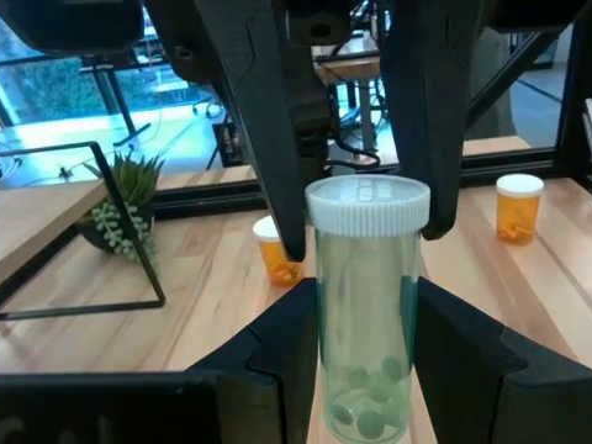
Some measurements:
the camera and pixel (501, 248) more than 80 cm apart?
nope
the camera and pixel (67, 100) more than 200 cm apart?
yep
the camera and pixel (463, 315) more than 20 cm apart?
nope
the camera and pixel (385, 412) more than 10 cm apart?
nope
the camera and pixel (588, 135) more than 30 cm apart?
yep
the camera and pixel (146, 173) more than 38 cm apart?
yep
